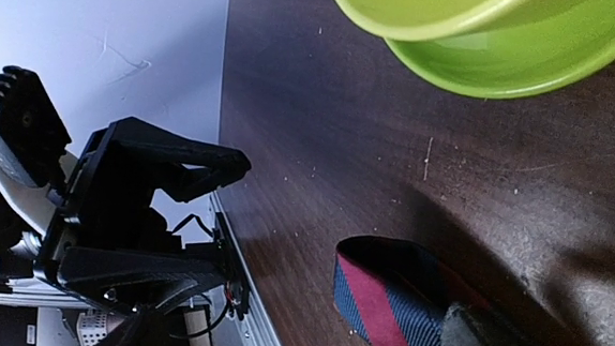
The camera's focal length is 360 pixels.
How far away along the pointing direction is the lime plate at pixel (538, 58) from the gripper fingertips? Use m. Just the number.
0.020
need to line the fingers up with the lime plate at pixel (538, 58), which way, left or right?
right
